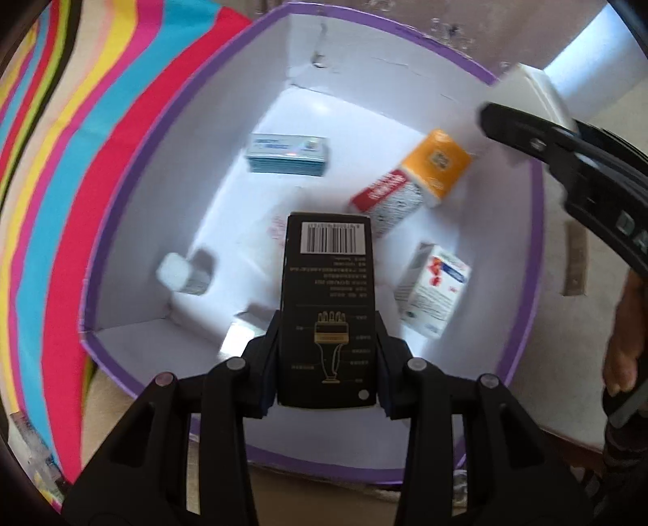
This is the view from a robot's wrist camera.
1. What's the z-distance of the orange package seen at x=438, y=161 from the camera? Give it in centimetres. Roughly is fine. Return JSON.
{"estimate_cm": 22}
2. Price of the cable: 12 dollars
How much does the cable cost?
The cable costs 12 dollars.
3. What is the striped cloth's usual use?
Covering a surface
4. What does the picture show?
A black gripper holds a dark box with a barcode over a white, purple-rimmed container with several small packages in it.
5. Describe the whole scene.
A white container with a purple rim holds several small boxes and a small white cylindrical item. A black gripper in the foreground holds a dark box printed with a cable picture, and a brightly striped cloth lies to the left. Part of another black device and someone's fingers show at the right.
6. Work out how far the purple-rimmed box seen at x=536, y=226 is from the camera's viewpoint. Give it in centimetres. Roughly is fine. Return JSON.
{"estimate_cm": 13}
